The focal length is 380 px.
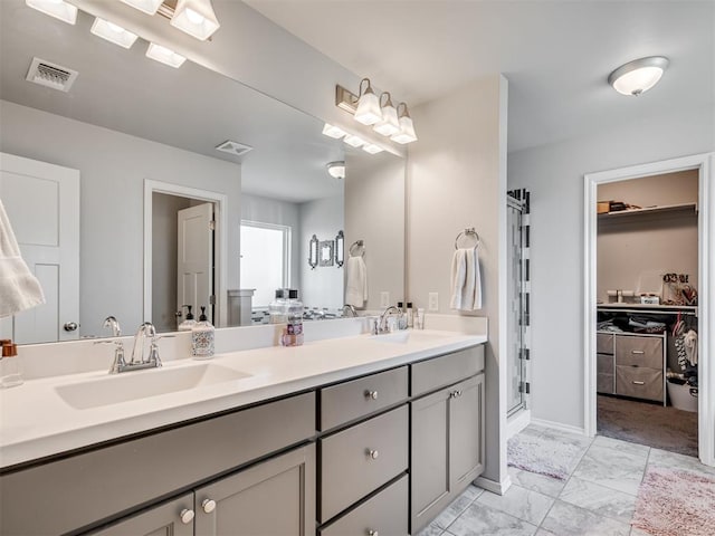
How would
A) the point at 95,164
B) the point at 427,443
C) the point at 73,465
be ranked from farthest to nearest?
1. the point at 427,443
2. the point at 95,164
3. the point at 73,465

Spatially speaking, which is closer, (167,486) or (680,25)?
(167,486)

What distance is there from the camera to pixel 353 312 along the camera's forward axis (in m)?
2.31

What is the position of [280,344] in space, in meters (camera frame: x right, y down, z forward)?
(-0.37, 0.37, 1.82)

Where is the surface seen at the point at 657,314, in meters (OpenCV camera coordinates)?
(3.05, 0.47, 3.88)

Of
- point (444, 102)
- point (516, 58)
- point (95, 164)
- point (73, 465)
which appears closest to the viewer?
point (73, 465)

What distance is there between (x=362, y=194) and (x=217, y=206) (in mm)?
997

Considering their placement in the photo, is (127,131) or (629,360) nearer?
(127,131)

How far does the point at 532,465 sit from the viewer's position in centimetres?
246

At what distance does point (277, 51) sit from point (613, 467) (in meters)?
3.13

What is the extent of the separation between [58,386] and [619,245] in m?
5.01

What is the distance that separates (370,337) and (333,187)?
0.89 metres

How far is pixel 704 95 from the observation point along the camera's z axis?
2398 millimetres

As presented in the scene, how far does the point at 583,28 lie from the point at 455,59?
0.60 metres

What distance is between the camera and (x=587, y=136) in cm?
301

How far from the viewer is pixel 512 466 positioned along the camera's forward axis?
96.4 inches

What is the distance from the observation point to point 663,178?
404cm

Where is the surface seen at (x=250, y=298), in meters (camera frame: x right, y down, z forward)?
(-0.49, 0.14, 1.76)

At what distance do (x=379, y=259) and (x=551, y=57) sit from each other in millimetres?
1456

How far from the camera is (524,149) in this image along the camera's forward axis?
3.32 m

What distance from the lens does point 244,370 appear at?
50.7 inches

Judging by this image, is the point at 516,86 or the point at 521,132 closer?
the point at 516,86

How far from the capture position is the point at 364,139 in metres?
2.29
